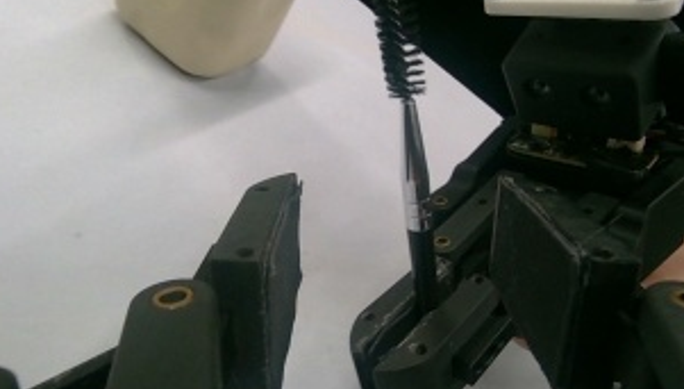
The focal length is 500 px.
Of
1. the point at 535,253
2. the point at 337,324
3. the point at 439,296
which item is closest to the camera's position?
the point at 535,253

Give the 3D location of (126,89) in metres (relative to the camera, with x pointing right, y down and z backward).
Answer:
(-0.116, -0.056, -0.268)

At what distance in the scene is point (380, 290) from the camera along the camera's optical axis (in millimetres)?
267

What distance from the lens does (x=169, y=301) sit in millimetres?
72

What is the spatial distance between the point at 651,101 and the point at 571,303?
98 millimetres

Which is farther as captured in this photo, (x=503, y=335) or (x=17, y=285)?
(x=17, y=285)

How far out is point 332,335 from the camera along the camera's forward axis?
0.23 meters

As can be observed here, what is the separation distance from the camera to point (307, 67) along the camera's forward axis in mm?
376

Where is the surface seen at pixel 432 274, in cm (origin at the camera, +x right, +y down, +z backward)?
(2.3, 2.1, -12.7)

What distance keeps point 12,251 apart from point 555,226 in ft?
0.62

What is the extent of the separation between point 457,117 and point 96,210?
1.077ft

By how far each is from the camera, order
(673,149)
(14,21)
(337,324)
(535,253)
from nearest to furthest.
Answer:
(535,253) → (673,149) → (337,324) → (14,21)

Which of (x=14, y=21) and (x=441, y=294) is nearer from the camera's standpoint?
(x=441, y=294)

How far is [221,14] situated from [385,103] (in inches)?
6.54

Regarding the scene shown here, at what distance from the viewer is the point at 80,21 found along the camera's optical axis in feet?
0.94

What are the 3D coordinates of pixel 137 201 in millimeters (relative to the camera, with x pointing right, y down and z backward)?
(-93, 3, -226)

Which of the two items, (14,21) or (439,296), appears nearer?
(439,296)

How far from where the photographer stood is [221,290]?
76 mm

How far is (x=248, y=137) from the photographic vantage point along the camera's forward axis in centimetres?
29.2

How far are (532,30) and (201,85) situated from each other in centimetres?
20.6

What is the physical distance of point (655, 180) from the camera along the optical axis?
142 mm

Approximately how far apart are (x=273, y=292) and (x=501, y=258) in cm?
4.7

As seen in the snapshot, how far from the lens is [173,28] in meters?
0.28
